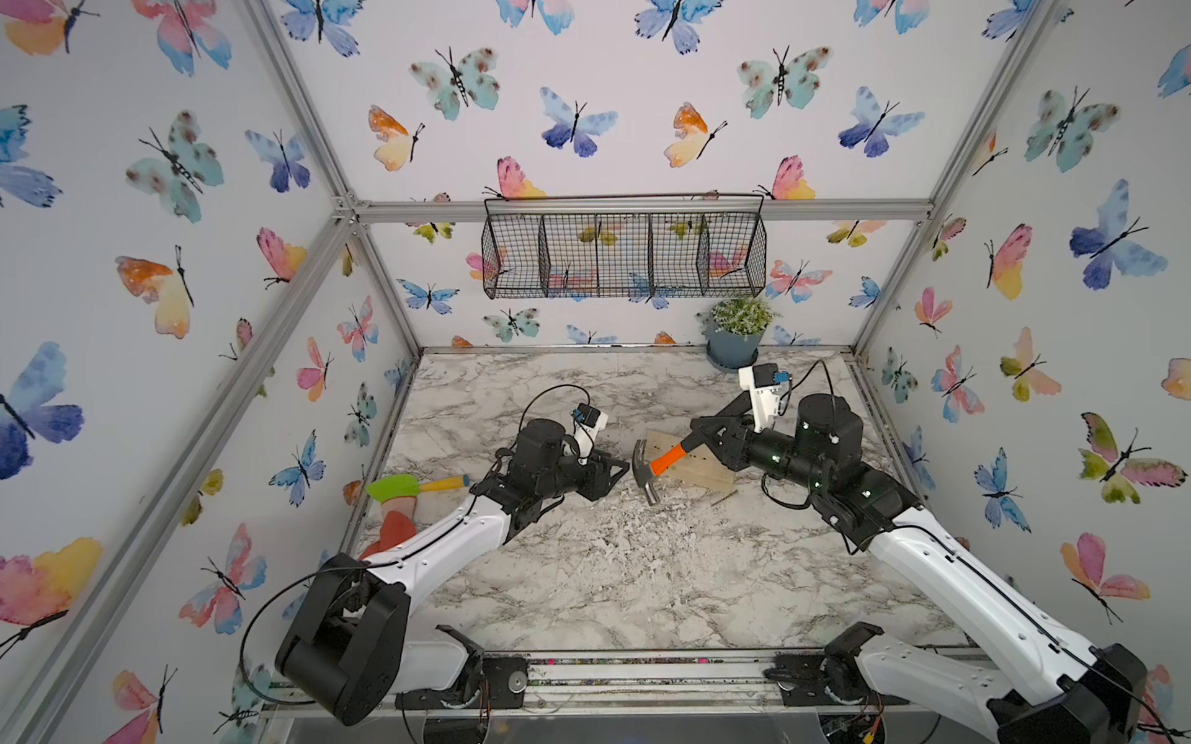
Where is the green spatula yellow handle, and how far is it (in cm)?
(388, 488), 99.1 cm
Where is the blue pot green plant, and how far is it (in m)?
(734, 327), 1.098 m
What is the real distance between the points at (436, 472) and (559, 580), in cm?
36.5
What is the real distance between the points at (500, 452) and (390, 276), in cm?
65.9
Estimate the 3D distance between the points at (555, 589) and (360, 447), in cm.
55.3
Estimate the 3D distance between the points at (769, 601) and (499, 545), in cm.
52.0
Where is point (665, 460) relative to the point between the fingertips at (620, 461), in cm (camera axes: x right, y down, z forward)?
7.2, -1.5, -9.4
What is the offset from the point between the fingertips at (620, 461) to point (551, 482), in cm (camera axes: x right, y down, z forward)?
-10.5, 1.2, -13.3
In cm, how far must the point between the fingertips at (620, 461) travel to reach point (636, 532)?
17.7
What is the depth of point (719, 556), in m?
0.889
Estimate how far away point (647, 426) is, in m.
1.084
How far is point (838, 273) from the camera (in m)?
1.102
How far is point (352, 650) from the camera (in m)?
0.414
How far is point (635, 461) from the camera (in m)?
0.780
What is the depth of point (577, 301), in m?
1.184
